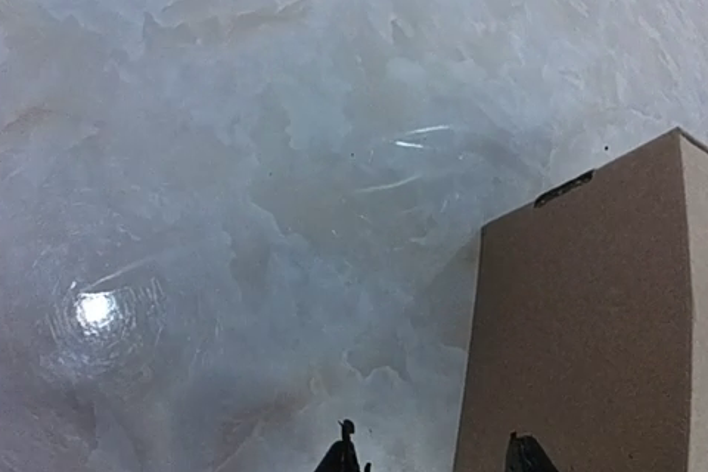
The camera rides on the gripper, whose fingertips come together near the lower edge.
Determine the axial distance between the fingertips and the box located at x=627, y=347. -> 0.034 m along the approach axis.
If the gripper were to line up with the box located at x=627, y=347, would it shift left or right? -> That's right.
